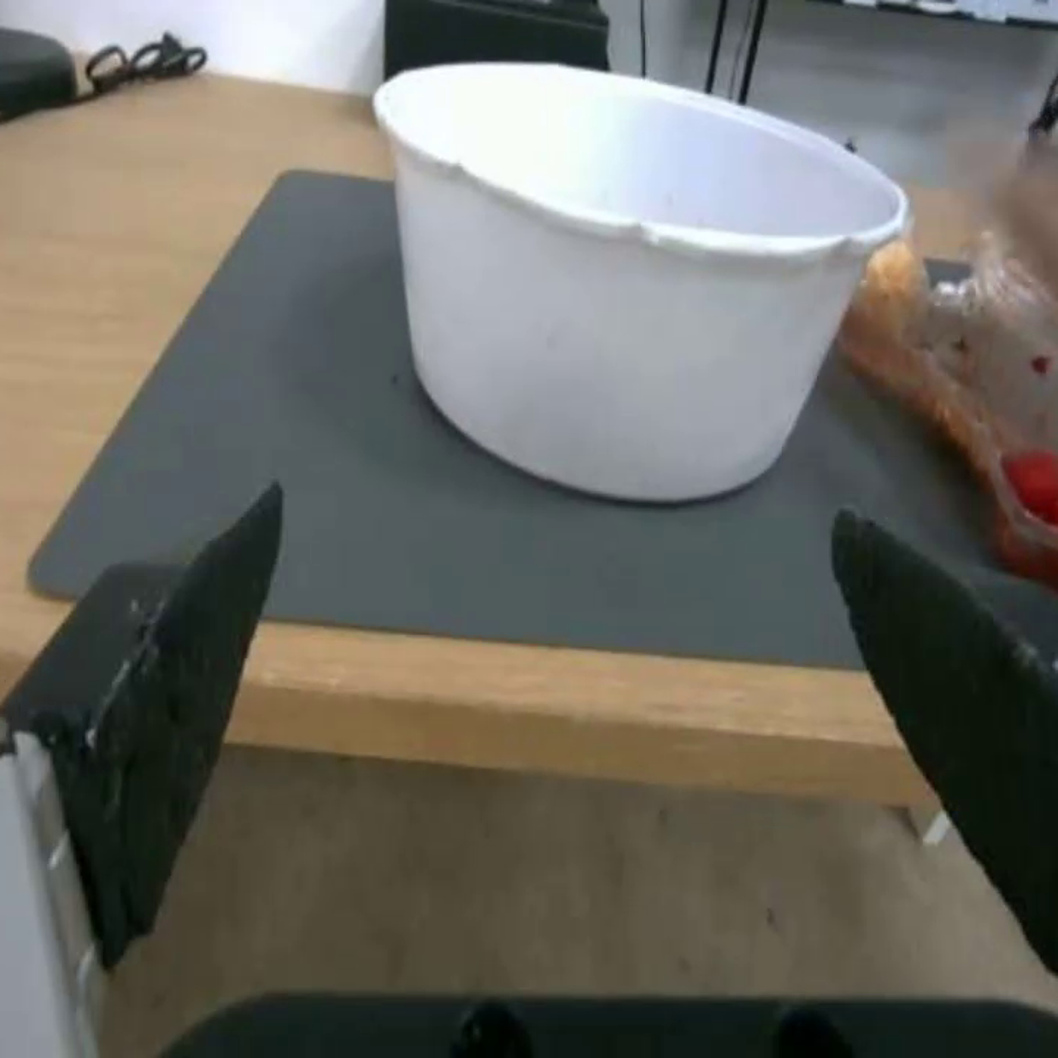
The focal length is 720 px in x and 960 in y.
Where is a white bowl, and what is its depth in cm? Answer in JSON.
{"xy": [632, 294], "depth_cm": 24.3}
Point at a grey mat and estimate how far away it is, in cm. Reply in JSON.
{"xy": [278, 441], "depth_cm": 29.6}
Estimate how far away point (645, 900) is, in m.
1.09
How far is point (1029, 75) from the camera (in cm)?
276.7
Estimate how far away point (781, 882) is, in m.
1.13
